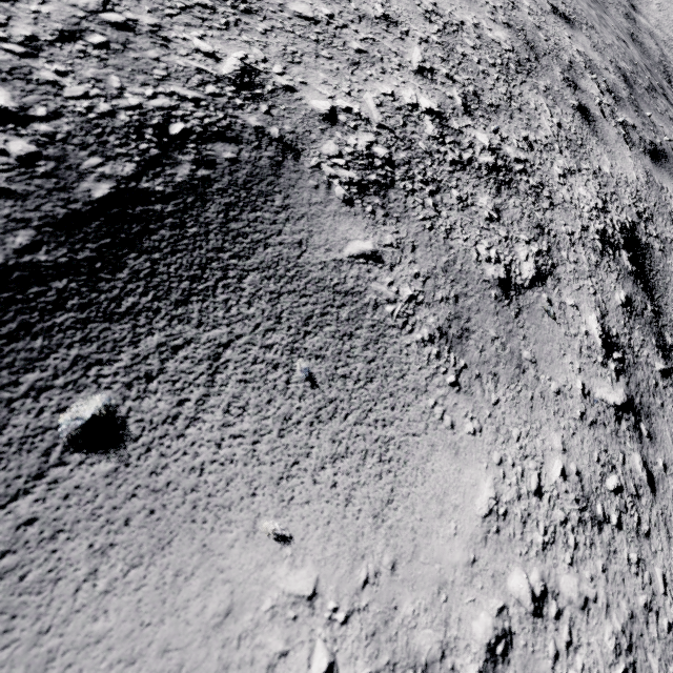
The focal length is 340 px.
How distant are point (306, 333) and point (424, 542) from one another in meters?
0.44

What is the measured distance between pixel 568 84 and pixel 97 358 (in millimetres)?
3457

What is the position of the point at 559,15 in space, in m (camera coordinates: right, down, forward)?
(2.35, -3.38, 3.54)

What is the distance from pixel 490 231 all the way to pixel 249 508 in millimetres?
1100

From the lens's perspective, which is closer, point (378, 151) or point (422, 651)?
point (422, 651)

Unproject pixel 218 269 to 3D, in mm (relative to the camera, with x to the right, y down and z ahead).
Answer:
(-221, -125, 629)

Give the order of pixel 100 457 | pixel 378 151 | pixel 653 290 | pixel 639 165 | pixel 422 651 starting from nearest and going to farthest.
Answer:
pixel 100 457 → pixel 422 651 → pixel 378 151 → pixel 653 290 → pixel 639 165

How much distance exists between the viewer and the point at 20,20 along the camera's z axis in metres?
0.64

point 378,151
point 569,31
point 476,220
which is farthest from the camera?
point 569,31

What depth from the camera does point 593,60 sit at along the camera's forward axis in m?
3.42

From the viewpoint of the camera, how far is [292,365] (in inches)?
24.6

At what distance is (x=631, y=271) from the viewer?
161 centimetres

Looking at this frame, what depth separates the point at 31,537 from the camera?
39 centimetres

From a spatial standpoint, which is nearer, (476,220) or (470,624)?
(470,624)

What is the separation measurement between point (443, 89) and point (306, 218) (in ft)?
3.68

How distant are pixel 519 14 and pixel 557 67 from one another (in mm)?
576

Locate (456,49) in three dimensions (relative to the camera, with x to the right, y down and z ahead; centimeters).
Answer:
(60, -143, 168)

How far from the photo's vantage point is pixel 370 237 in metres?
0.86

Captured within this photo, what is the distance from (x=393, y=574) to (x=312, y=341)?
1.40 ft

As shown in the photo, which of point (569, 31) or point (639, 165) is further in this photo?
point (569, 31)

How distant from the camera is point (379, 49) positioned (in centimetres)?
129

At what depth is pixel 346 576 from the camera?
0.53m

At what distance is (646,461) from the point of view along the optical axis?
3.42 feet
